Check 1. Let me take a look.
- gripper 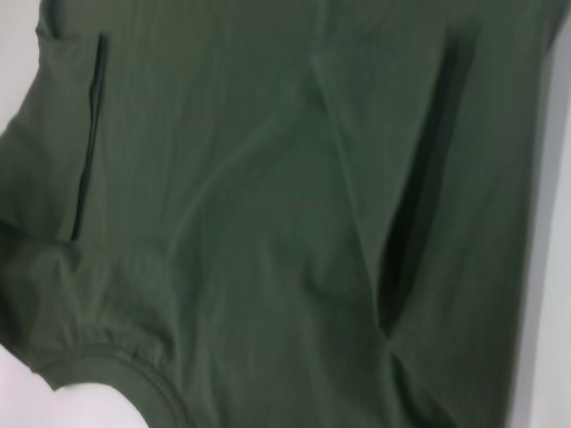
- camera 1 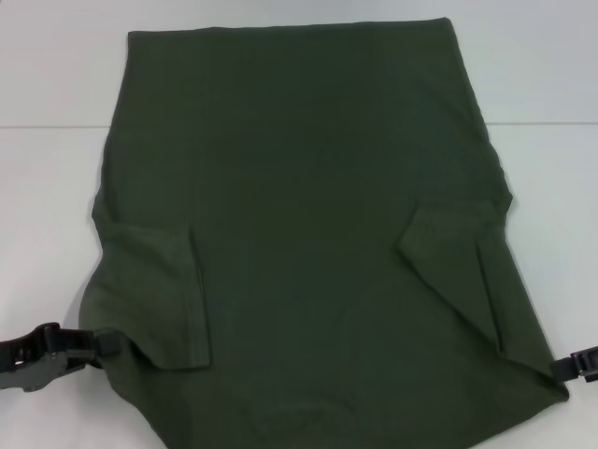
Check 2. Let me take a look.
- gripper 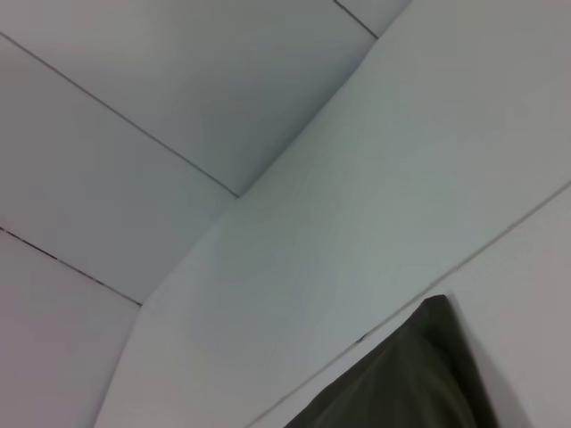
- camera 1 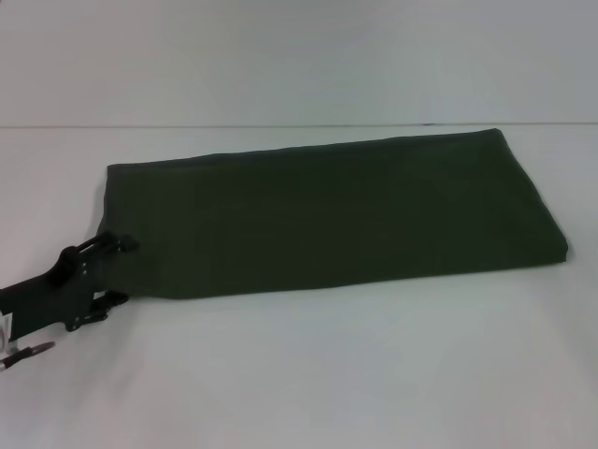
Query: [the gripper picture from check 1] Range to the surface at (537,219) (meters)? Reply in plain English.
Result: In camera coordinates, the surface at (537,219) has a depth of 0.227 m.
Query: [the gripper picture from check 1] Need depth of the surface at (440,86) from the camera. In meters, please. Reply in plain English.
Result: The distance from the camera to the surface at (440,86) is 0.262 m.
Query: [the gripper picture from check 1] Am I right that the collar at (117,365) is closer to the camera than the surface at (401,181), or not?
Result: No
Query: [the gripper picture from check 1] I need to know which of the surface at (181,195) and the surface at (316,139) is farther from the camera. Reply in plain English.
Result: When the surface at (181,195) and the surface at (316,139) are compared by camera distance, the farther is the surface at (181,195).
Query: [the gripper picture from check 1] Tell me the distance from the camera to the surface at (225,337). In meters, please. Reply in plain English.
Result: The surface at (225,337) is at a depth of 0.316 m.
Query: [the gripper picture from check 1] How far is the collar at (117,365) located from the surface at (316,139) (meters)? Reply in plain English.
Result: The distance from the collar at (117,365) to the surface at (316,139) is 0.210 m.
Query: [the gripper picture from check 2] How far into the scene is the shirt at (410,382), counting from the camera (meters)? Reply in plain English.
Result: The shirt at (410,382) sits 0.334 m from the camera.
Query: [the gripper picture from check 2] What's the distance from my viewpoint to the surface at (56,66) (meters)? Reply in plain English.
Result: The surface at (56,66) is at a depth of 0.916 m.
